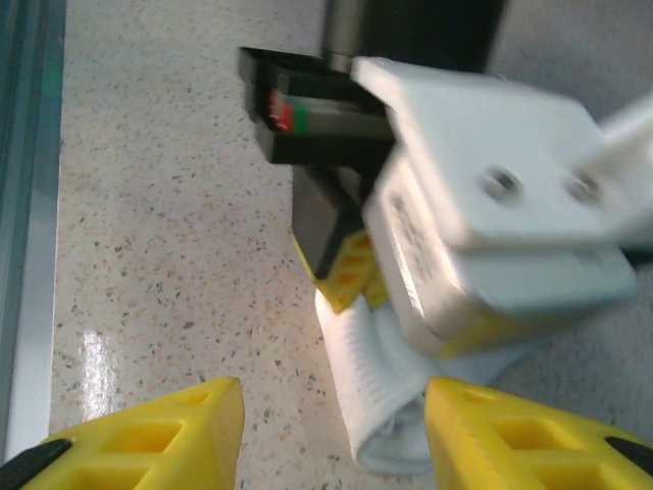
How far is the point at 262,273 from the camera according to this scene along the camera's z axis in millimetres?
217

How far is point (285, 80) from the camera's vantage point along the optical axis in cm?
10.5

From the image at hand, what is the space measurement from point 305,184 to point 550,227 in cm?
9.7

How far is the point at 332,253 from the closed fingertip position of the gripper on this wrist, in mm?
56

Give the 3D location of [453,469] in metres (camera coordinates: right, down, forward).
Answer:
(0.023, 0.041, 0.074)

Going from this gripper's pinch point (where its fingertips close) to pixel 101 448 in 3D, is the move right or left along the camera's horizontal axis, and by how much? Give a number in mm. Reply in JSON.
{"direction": "left", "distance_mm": 37}

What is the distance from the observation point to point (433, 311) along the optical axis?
0.072 metres

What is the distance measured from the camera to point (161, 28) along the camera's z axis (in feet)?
1.110

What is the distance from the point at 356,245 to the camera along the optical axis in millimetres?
139

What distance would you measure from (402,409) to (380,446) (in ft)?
0.058

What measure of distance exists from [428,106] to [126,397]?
176 mm

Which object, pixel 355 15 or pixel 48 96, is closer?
pixel 355 15

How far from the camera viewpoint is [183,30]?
0.339 m

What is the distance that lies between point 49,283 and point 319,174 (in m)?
0.161

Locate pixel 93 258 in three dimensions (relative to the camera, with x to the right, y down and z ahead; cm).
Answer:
(-12.7, 0.5, 21.4)

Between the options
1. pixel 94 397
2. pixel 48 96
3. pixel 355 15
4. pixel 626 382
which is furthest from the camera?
pixel 48 96

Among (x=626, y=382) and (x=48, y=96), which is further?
(x=48, y=96)

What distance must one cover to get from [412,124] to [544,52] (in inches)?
14.61

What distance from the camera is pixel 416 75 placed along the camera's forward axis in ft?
0.291

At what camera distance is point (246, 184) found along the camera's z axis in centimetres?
25.0

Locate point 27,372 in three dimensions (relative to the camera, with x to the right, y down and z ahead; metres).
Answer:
(-0.138, 0.056, 0.181)

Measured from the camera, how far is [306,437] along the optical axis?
0.175 meters

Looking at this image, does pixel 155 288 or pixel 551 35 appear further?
pixel 551 35

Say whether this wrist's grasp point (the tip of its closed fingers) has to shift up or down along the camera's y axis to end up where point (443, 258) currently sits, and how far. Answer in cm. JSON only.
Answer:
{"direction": "up", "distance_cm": 3.3}

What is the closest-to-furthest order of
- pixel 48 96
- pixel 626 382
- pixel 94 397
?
pixel 94 397, pixel 626 382, pixel 48 96

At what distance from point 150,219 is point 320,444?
154 millimetres

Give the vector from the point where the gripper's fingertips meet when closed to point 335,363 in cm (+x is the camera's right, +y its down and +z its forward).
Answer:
(0.2, 1.4, 7.6)
